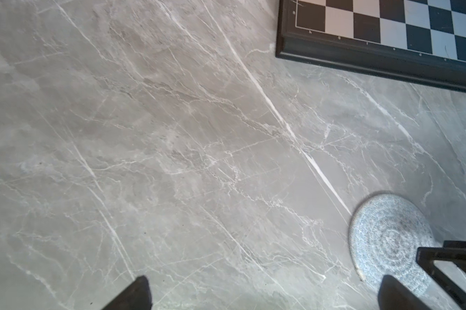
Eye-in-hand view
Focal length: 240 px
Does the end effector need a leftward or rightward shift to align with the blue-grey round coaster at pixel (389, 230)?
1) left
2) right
2
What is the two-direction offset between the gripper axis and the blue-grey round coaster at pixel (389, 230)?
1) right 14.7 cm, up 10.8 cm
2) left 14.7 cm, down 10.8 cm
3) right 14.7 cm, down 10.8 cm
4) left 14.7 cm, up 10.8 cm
3
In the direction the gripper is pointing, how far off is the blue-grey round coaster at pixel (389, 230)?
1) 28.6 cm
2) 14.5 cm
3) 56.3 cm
2
